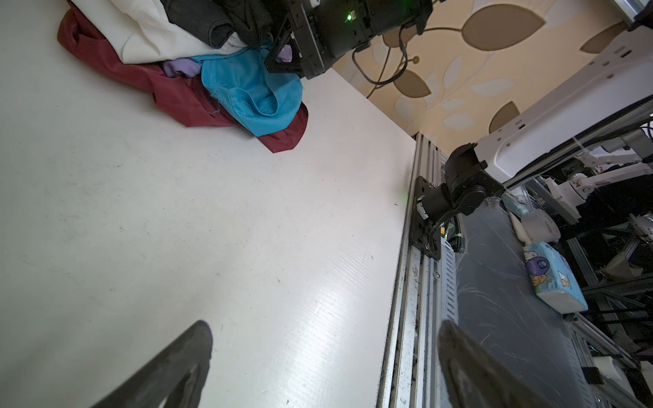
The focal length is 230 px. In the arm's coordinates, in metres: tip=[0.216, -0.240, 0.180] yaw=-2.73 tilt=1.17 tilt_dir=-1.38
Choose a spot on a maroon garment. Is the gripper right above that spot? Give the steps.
Maroon garment: pixel (197, 102)
Where the gripper would land: (241, 367)
Error right in the picture: about -0.120 m
Error up in the picture: about 0.264 m
Picture right, in the arm's axes = (cos(yaw), sin(yaw)) = (cos(-2.73), sin(-2.73)) = (-0.916, -0.400)
Picture up, in the arm's axes = (-sin(yaw), cos(yaw)) = (0.400, -0.916)
Move = error right * picture right + error up * picture up = -0.120 * (-0.916, -0.400) + 0.264 * (0.400, -0.916) = (0.216, -0.194) m
Target = tip + move = (0.216, -0.240) + (0.216, -0.194) = (0.432, -0.434) m
Length of the move = sqrt(0.216^2 + (-0.194)^2) = 0.290 m
Lined up (within 0.02 m)? 0.290 >= 0.02, so no
